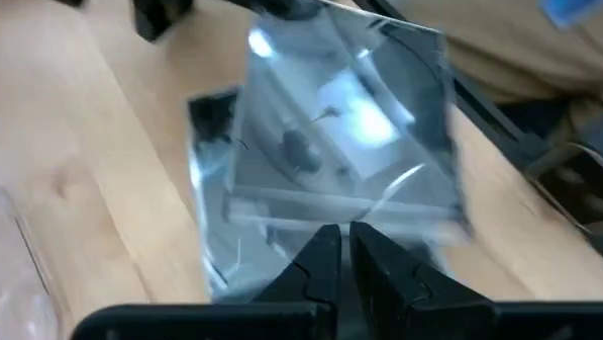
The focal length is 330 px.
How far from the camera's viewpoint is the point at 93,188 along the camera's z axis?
0.230 meters

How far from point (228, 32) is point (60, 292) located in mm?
213

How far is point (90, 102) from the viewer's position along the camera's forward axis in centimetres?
25.3

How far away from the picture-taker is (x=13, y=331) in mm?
207

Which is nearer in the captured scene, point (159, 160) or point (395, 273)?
point (395, 273)

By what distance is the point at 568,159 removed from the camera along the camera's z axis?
15.4 centimetres

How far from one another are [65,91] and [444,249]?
0.976 feet

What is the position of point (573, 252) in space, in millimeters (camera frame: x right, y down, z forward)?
(147, 45, 170)

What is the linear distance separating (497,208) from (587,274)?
5.3 cm

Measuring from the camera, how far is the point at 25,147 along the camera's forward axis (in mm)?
249

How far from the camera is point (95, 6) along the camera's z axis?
0.283 metres

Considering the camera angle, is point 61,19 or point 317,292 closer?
point 317,292

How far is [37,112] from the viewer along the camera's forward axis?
0.258 meters

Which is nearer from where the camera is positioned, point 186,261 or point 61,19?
point 186,261

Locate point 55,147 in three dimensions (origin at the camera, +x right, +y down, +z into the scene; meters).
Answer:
(-0.182, -0.017, 0.246)

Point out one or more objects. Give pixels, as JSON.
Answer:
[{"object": "tilted grey case", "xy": [349, 140]}]

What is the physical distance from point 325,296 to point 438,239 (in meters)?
0.145

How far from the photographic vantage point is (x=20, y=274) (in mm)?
218
